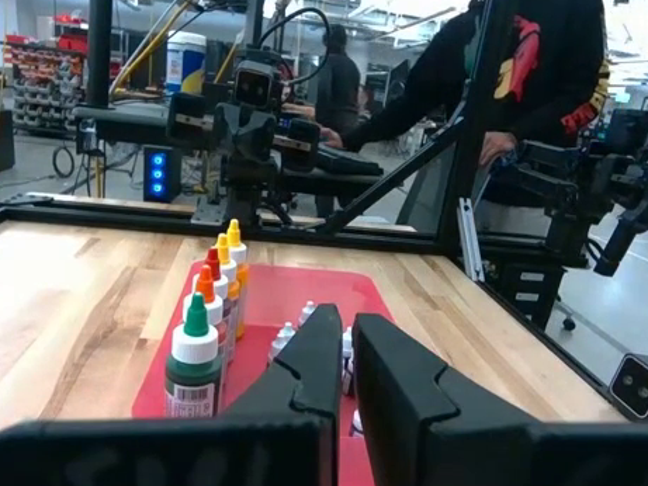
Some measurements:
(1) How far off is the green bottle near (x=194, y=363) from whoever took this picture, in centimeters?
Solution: That's 26.4 centimeters.
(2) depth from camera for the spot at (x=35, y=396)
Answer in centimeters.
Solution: 31.9 centimeters.
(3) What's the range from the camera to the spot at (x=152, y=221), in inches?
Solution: Around 26.5 inches.
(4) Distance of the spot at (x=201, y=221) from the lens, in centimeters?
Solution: The camera is 69.8 centimeters from the spot at (x=201, y=221).
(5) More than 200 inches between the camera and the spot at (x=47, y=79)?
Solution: no
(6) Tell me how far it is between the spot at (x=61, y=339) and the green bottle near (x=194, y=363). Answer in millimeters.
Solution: They're about 196 millimeters apart.
